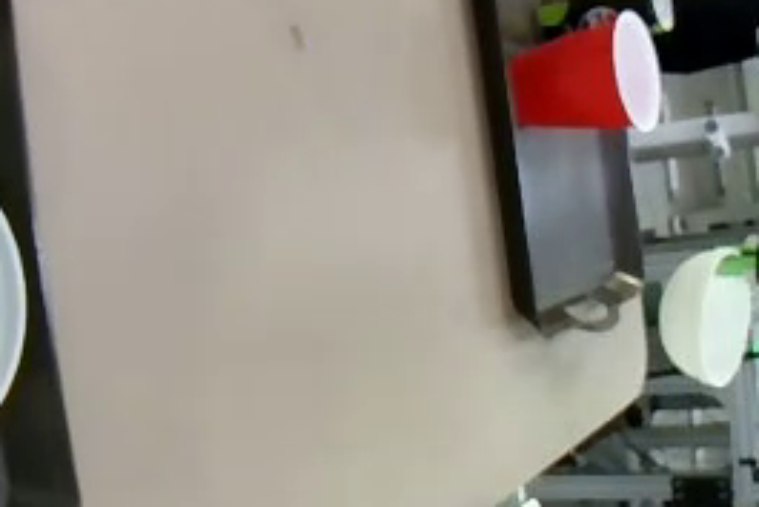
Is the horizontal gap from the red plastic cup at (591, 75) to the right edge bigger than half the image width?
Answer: no
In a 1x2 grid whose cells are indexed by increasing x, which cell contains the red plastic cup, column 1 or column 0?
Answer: column 1
